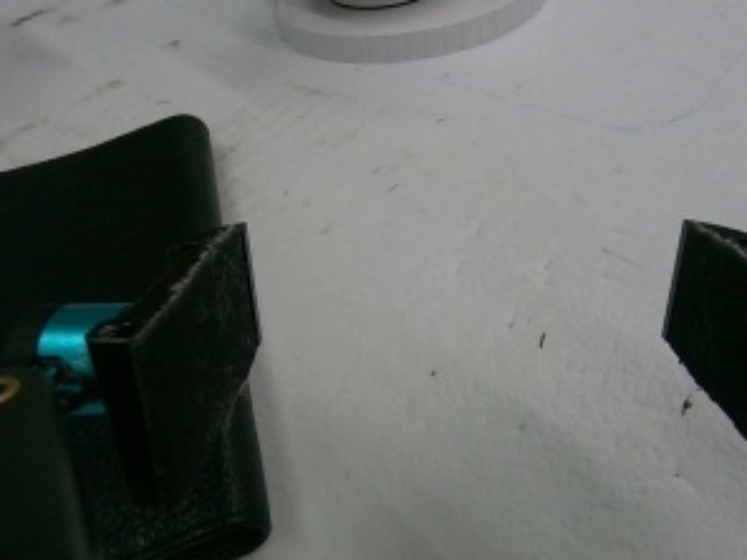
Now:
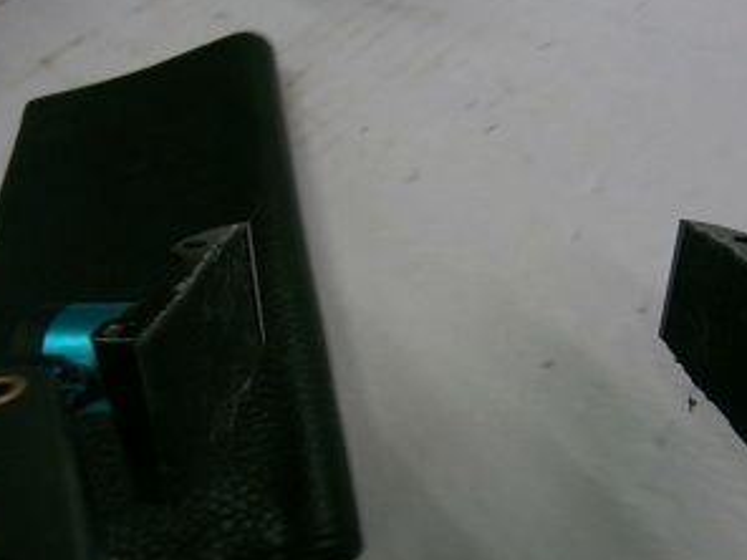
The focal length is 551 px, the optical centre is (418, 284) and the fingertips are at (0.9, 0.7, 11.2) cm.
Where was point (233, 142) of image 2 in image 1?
[168, 205]
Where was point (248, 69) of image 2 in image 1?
[185, 145]
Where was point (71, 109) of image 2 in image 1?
[20, 184]
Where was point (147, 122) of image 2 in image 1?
[91, 192]
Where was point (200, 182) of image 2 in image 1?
[138, 240]
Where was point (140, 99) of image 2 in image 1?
[84, 173]
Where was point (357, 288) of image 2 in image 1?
[273, 322]
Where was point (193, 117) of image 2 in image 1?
[133, 186]
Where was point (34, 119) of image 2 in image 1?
out of view
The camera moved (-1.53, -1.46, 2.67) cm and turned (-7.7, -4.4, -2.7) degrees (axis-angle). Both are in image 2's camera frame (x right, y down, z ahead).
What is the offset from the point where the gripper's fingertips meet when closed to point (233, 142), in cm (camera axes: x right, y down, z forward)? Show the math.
In image 1: (168, 205)
Lens distortion: small
Corrected for the turn = (168, 205) rotated by (7.7, 4.4, 2.7) degrees = (217, 120)
Shift in y = 120 − 142 = -22 px
Pixels from centre = 120 − 284 = -164 px
Depth = (focal length × move down − pixels from centre × move ahead) ÷ shift = (551 × (-1.46) − (-164) × 2.67) ÷ (-22) = (-804.46 − (-437.88)) ÷ (-22) = -366.58 ÷ (-22) = 16.7 cm
Right of the camera = (x − centre x) × depth ÷ focal length = (233 − 418) × 16.7 ÷ 551 = -5.6 cm
Down from the camera = (y − centre y) × depth ÷ focal length = (142 − 284) × 16.7 ÷ 551 = -4.3 cm
From the fingertips = (right, down, depth) − fingertips = (-5.6, -4.3, 16.7) − (0.9, 0.7, 11.2) = (-6.5, -5.0, 5.5) cm
Between the fingers? no
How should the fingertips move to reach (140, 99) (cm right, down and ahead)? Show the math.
In image 1: (84, 173)
Lens distortion: small
Corrected for the turn = (84, 173) rotated by (7.7, 4.4, 2.7) degrees = (135, 85)
Shift in y = 85 − 99 = -14 px
Pixels from centre = 85 − 284 = -199 px
Depth = (focal length × move down − pixels from centre × move ahead) ÷ shift = (551 × (-1.46) − (-199) × 2.67) ÷ (-14) = (-804.46 − (-531.33)) ÷ (-14) = -273.13 ÷ (-14) = 19.5 cm
Right of the camera = (x − centre x) × depth ÷ focal length = (140 − 418) × 19.5 ÷ 551 = -9.8 cm
Down from the camera = (y − centre y) × depth ÷ focal length = (99 − 284) × 19.5 ÷ 551 = -6.5 cm
From the fingertips = (right, down, depth) − fingertips = (-9.8, -6.5, 19.5) − (0.9, 0.7, 11.2) = (-10.7, -7.2, 8.3) cm
Between the fingers? no
